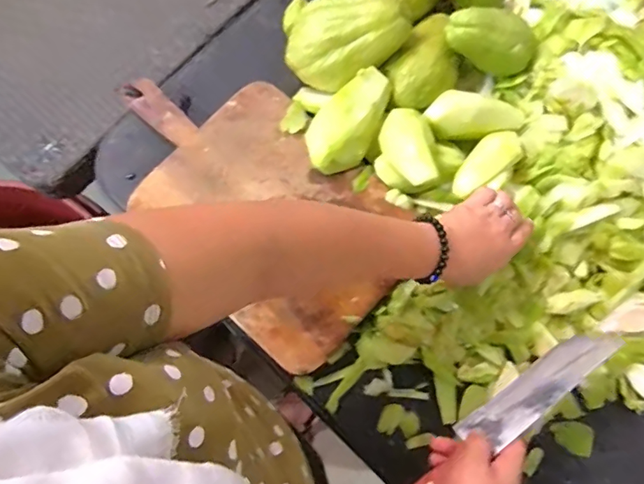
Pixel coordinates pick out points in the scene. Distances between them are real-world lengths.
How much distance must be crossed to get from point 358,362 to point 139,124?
391 mm

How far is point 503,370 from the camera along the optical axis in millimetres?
547

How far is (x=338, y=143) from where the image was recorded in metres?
0.534

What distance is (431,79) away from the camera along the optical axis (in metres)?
0.550

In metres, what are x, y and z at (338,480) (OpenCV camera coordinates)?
(0.051, 0.714, 1.431)

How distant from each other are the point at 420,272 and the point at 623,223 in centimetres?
28.0

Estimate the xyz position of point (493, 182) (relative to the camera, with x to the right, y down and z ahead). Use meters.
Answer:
(0.193, -0.067, 0.538)

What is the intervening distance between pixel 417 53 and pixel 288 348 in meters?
0.364

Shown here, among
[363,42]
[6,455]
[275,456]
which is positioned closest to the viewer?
[6,455]

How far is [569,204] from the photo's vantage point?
55.9 centimetres

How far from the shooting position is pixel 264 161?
0.565 m

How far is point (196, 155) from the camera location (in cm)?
56.3

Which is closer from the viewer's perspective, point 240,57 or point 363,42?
point 363,42

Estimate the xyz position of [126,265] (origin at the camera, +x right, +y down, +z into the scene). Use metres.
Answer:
(-0.100, 0.012, 0.245)

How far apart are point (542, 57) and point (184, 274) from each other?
0.513 metres

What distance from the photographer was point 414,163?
517 mm

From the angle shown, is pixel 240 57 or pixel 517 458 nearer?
pixel 517 458

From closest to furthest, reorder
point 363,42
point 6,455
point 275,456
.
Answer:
point 6,455, point 275,456, point 363,42

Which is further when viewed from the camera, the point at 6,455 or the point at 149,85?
the point at 149,85

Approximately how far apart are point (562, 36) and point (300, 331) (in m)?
0.467

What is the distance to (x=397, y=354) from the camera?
1.821 feet

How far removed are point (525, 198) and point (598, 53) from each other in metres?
0.181

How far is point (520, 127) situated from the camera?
22.60 inches
